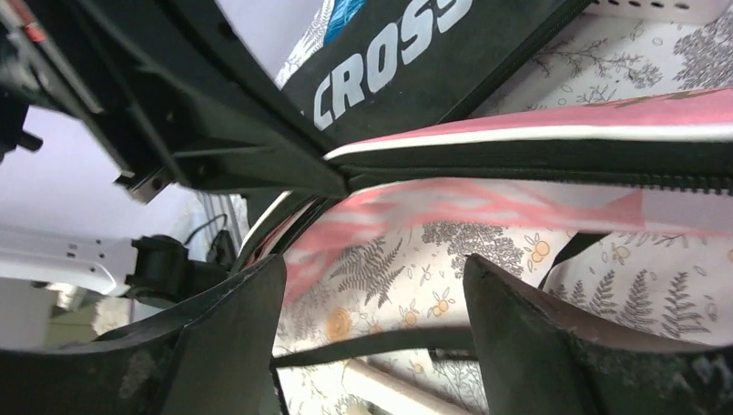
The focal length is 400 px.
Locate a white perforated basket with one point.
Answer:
[650,3]

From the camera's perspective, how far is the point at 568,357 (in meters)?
0.067

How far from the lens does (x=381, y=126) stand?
1.195ft

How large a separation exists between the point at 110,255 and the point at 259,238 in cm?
36.9

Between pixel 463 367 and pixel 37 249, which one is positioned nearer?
pixel 463 367

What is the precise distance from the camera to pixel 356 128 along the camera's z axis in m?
0.384

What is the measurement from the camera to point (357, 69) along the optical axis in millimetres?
383

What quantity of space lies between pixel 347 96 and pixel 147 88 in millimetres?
247

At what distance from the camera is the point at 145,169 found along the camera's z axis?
183 mm

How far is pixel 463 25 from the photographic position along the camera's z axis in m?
0.293

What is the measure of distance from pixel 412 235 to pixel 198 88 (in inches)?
10.42

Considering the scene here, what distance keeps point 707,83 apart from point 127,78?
0.322 meters

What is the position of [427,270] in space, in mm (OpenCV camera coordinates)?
(56, 58, 357)

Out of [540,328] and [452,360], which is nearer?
[540,328]

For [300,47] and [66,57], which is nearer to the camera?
[66,57]

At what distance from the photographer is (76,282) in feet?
1.504

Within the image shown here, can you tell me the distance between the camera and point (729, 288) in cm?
20.9

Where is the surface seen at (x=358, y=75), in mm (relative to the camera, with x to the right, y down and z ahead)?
(-8, -127, 382)
